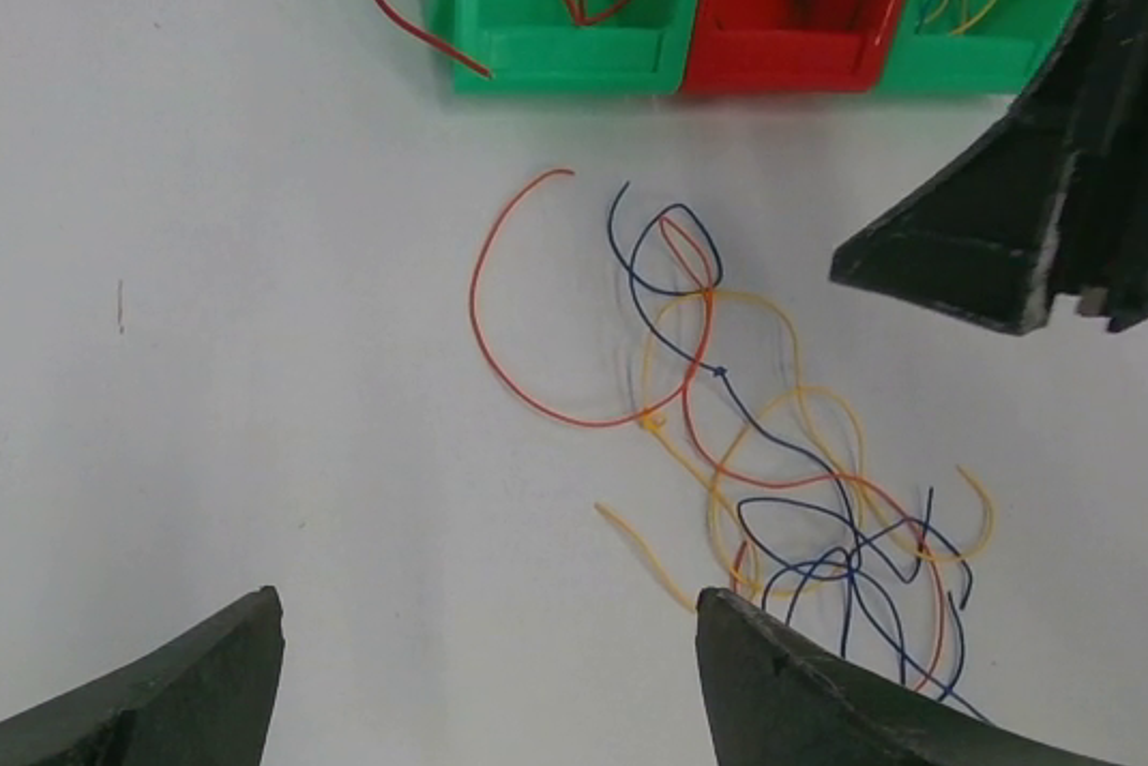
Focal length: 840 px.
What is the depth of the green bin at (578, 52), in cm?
42.3
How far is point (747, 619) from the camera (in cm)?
12.4
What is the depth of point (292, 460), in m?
0.365
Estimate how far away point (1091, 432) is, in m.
0.480
